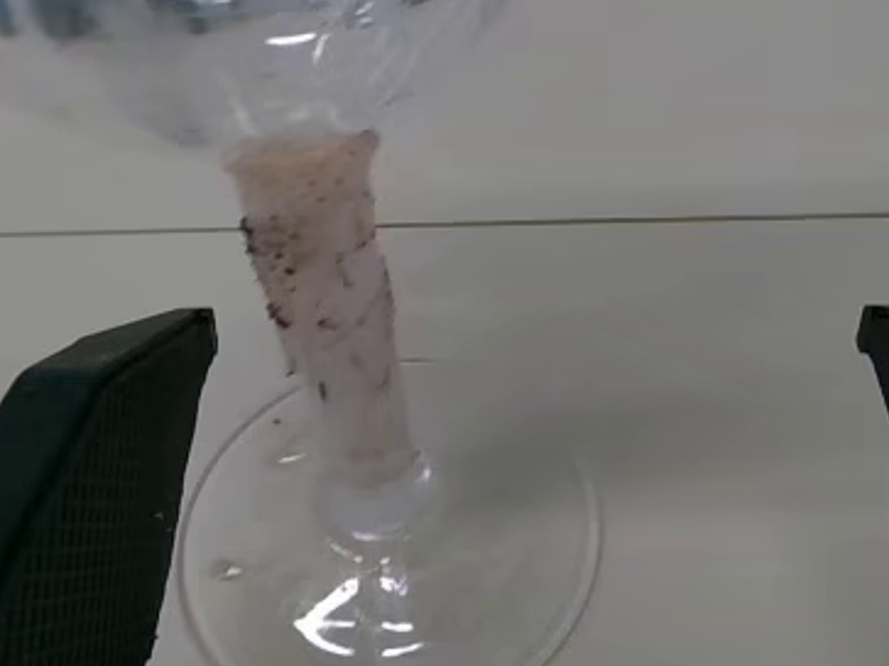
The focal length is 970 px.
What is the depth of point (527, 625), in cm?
15.4
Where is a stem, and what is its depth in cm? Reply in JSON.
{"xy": [324, 302], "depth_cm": 10.9}
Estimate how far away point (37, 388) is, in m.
0.073
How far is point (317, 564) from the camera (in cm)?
16.4
